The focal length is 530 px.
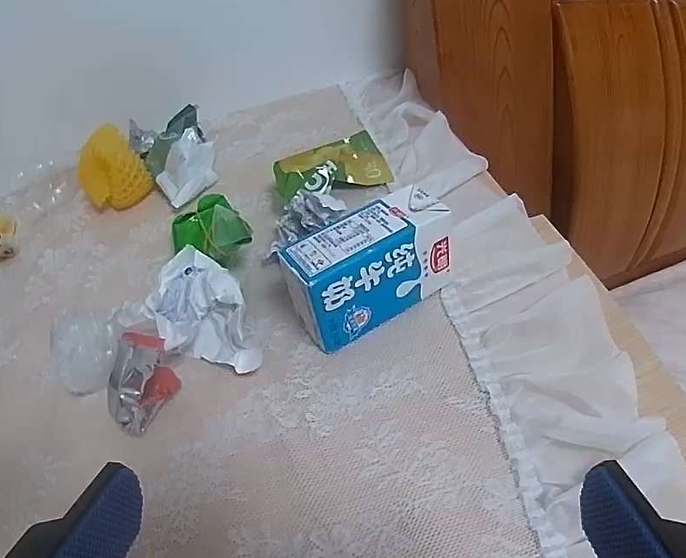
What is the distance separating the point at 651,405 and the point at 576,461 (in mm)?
67

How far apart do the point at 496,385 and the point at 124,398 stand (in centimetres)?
22.5

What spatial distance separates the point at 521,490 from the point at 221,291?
21.4cm

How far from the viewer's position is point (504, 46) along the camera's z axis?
1.590 ft

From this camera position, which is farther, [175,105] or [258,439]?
[175,105]

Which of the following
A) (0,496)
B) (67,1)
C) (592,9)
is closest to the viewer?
(0,496)

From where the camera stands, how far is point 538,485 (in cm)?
25.6

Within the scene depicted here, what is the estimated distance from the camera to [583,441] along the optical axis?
25.9cm

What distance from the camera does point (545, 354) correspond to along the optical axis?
0.308 m

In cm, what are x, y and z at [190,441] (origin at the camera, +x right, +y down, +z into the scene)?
(-9.4, 9.8, 30.7)

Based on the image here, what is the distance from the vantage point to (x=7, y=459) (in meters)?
0.308

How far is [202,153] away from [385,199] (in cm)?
21.1

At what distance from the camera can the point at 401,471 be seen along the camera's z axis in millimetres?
278

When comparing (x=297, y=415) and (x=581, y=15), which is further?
(x=581, y=15)

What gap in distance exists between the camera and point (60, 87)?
490mm

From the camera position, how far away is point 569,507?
23.9 centimetres

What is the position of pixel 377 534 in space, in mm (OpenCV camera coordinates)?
(17, 133, 255)

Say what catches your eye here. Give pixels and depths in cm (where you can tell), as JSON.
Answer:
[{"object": "lace-covered table", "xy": [326, 527]}, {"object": "blue milk carton", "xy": [361, 285], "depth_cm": 31.8}, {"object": "clear plastic ball", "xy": [80, 350]}, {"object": "yellow foam net", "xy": [110, 169]}]
